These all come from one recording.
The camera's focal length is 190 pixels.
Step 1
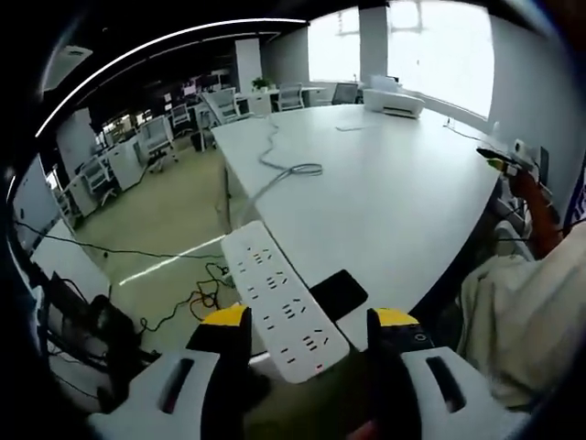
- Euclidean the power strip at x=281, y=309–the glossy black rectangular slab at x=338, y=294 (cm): 7
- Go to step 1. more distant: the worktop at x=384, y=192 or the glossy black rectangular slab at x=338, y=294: worktop
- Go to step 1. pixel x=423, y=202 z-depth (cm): 33
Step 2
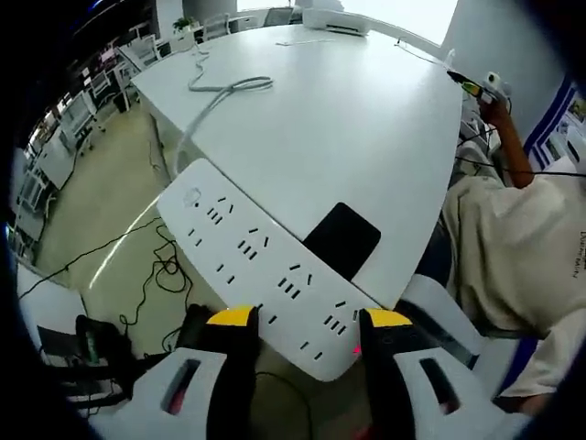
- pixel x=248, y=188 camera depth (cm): 17
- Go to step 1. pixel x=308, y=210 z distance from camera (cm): 32
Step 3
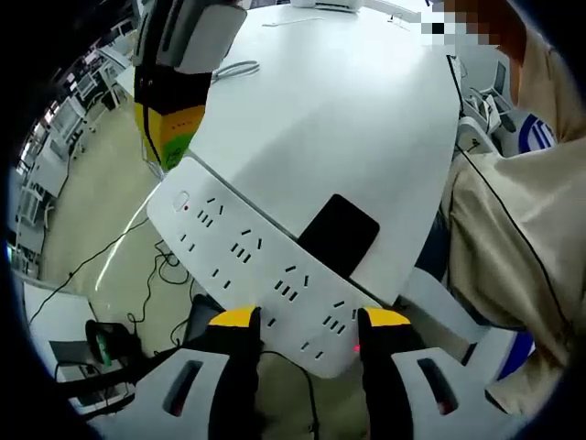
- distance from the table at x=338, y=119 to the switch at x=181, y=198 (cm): 18
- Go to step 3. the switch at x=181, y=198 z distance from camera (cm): 14
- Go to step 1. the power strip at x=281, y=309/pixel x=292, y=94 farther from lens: pixel x=292, y=94
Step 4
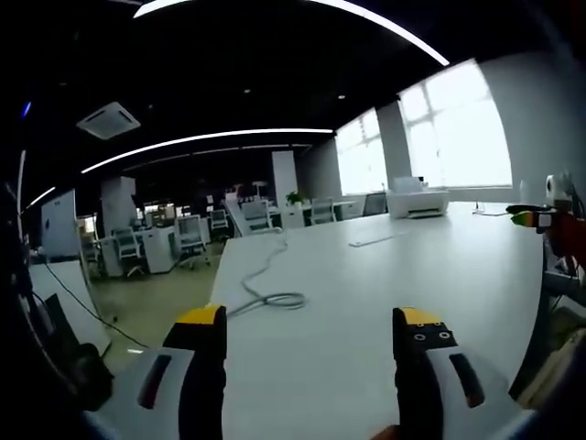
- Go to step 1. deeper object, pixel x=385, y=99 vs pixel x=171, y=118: pixel x=171, y=118
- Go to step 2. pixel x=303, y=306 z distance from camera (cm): 12
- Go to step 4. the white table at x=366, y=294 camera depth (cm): 31
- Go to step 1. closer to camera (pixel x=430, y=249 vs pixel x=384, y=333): pixel x=384, y=333
